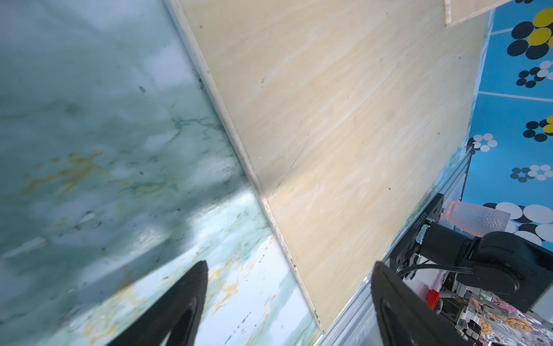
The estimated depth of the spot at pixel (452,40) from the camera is 0.246 meters.
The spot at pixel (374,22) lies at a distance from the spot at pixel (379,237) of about 0.225 meters.
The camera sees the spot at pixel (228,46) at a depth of 0.088 meters.
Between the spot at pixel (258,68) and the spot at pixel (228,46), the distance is 0.017 meters.
